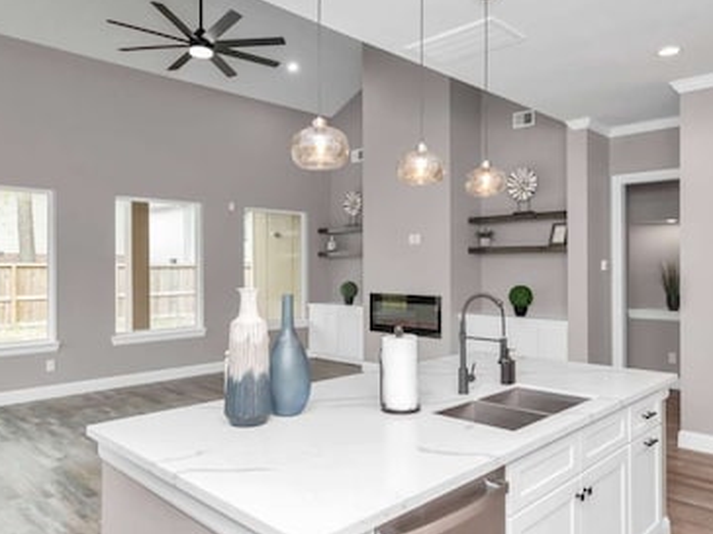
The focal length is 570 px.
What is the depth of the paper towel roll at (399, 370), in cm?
204.3
